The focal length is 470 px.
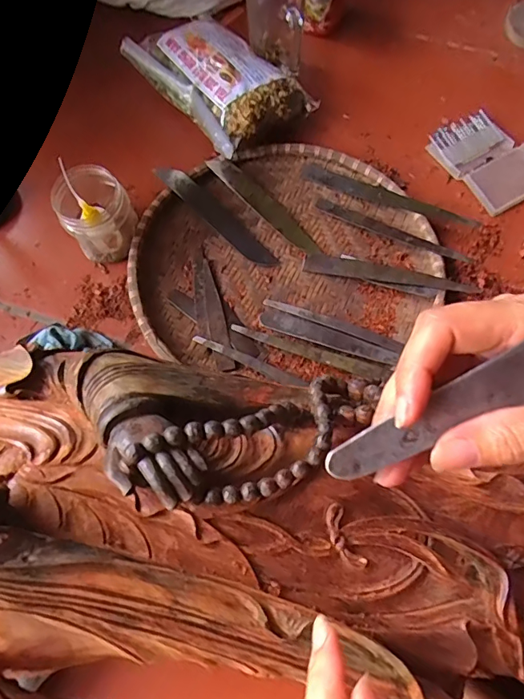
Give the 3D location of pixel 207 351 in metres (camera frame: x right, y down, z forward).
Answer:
(-0.058, 0.002, 0.496)

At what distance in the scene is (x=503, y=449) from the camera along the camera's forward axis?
17.6cm

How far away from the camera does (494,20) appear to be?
2.315 feet

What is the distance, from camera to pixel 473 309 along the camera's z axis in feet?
0.605

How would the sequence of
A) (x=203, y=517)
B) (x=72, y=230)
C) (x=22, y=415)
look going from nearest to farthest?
(x=203, y=517) < (x=22, y=415) < (x=72, y=230)

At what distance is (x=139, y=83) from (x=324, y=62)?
275mm

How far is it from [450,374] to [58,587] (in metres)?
0.188

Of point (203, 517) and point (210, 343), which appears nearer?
point (203, 517)

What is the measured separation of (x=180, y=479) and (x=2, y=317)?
0.420 metres

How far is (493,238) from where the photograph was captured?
1.825 feet

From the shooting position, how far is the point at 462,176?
0.592 m

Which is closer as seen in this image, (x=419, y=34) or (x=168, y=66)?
(x=168, y=66)

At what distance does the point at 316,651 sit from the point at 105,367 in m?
0.169

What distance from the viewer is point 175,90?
60.7 centimetres

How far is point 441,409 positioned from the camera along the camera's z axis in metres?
0.192

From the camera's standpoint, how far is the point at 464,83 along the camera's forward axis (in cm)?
65.4

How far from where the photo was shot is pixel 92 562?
0.645 feet

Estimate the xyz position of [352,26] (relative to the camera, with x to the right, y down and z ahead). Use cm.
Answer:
(13.4, -47.7, 69.3)

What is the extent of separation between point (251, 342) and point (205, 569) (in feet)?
0.999

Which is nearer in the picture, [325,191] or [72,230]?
[72,230]

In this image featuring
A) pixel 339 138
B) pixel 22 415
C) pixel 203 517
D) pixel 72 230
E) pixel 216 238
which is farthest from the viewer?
pixel 339 138

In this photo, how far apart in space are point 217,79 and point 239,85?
0.031 metres

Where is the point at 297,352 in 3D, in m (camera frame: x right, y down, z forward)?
(0.037, 0.003, 0.489)
